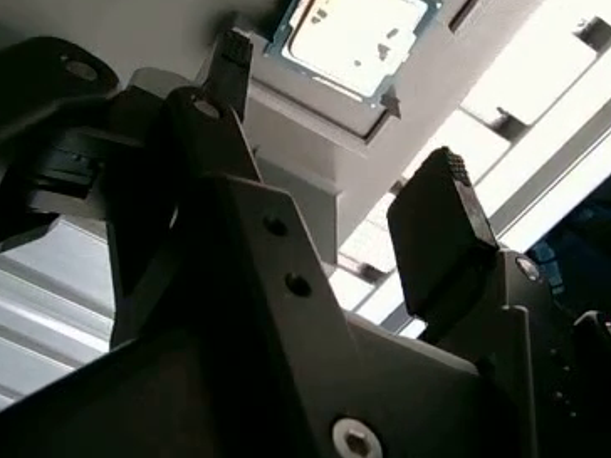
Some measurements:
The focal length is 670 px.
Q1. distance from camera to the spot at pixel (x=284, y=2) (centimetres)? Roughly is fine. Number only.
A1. 19

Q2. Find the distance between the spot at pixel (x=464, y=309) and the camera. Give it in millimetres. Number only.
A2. 125

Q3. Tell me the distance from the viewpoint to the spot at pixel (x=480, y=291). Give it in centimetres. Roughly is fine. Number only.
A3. 12

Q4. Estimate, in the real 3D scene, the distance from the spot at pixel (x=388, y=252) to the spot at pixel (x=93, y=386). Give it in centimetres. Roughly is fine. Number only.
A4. 20

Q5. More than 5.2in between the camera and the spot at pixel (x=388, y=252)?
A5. yes

